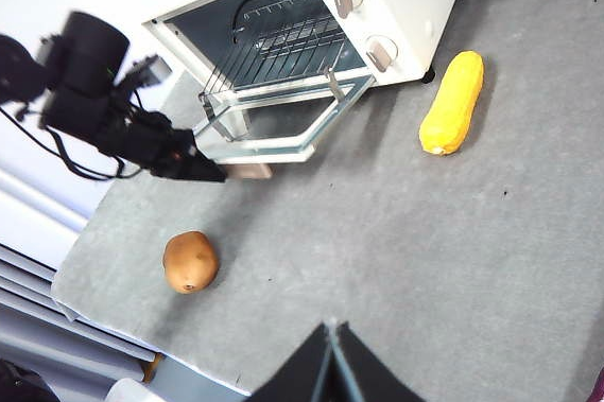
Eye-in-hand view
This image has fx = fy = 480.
Camera frame question: should the TCP go up or down to point at the yellow bumpy vegetable located at (453, 102)? Tell me briefly.

Up, as the camera sees it.

After a 200 mm push forward along its pointing axis, is the end effector still shy of the cream-white oven located at (403, 20)? Answer yes or no.

Yes.

Looking down from my wrist, is the cream-white oven located at (403, 20) off to my left? Answer yes or no.

No.

How far does the camera sit from the yellow bumpy vegetable located at (453, 102)? Tell me briefly.

Roughly 481 mm.

The yellow bumpy vegetable located at (453, 102) sideways from the fingers: how far? Tell me briefly.

About 119 mm right.

